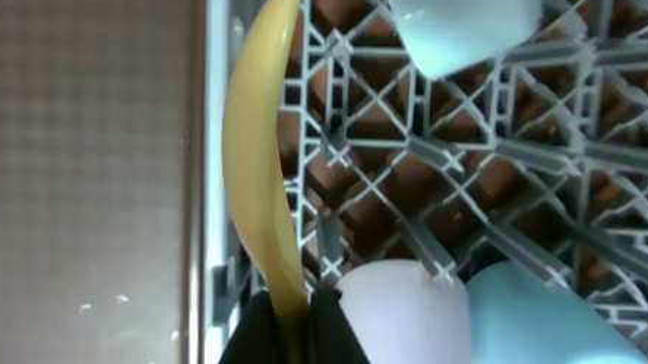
Q1. The point at (x=547, y=322) — depth? No need to be exact.
A1. 10 inches.

Q2. Is the point at (x=338, y=120) less than 5 inches from the camera? True or false?
A2. False.

Q3. What's the depth of the point at (x=550, y=73) in this frame? No need to be exact.
A3. 12 inches.

Q4. So which is further, the point at (x=54, y=195) or the point at (x=239, y=278)?
A4. The point at (x=54, y=195).

Q5. Is the gap between the camera and the point at (x=613, y=199) smaller than 5 inches? True or false?
A5. False.

